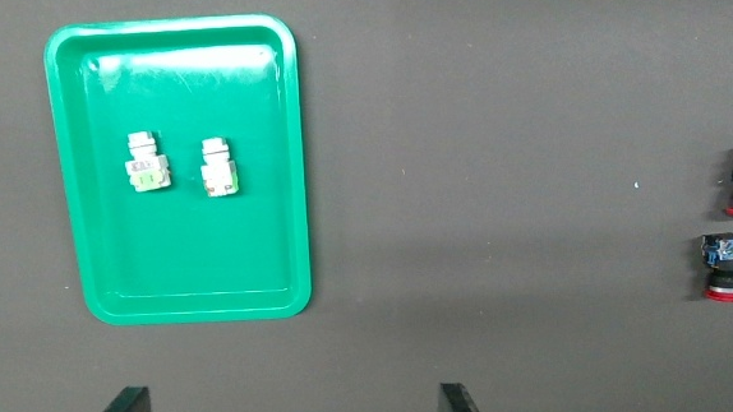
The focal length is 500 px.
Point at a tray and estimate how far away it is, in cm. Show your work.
Location: (173, 254)
Endpoints: (168, 20), (187, 320)
Apparent span = √((187 - 168)² + (320 - 20)²) = 301 px
Physical span ≈ 33.1 cm
Depth = focal length · physical span / apparent span = 500 · 33.1 / 301 = 55.0 cm
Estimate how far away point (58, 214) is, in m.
0.578
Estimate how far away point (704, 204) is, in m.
0.568
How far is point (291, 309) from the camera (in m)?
0.572
